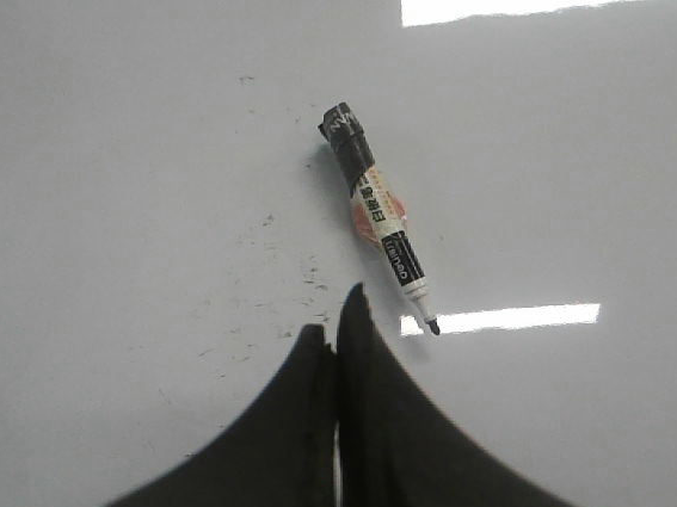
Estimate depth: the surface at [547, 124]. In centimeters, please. Maybe 35.0 centimeters.
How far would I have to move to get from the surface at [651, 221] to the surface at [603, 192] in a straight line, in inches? About 1.2 inches, straight-line.
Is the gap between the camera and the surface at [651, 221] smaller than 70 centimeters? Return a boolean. true
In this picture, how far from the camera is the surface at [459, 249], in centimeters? Its depth is about 33.9 centimeters.
